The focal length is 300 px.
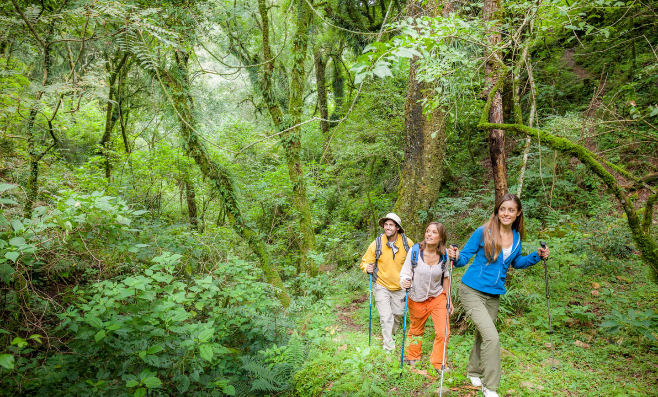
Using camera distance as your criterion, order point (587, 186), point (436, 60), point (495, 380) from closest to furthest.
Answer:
point (495, 380)
point (436, 60)
point (587, 186)

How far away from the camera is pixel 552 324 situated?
4531 millimetres

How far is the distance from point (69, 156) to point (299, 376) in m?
14.1

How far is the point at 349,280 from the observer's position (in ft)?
23.6

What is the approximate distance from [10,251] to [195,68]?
10244 millimetres

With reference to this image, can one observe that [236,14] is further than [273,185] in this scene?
No

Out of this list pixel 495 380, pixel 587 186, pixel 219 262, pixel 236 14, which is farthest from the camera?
pixel 587 186

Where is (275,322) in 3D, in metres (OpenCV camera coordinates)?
(-0.83, 1.90, 4.66)

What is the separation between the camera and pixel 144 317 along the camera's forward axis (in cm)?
314

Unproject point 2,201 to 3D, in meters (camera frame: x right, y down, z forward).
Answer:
(-2.47, 0.02, 2.30)

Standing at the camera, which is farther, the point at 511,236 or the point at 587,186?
the point at 587,186

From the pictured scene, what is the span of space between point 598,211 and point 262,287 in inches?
298

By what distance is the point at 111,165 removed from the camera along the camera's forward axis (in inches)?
338

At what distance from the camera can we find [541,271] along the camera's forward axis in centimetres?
612

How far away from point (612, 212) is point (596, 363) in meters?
4.73

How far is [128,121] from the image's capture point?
11586 mm

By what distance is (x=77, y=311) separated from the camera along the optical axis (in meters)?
3.27

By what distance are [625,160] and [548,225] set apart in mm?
2741

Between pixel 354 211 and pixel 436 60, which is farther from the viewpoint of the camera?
pixel 354 211

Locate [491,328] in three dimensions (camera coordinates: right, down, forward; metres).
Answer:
(1.65, 1.32, 3.08)

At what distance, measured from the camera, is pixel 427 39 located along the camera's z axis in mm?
2521

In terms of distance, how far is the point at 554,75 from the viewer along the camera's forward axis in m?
10.4

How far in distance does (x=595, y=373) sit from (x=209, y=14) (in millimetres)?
8107
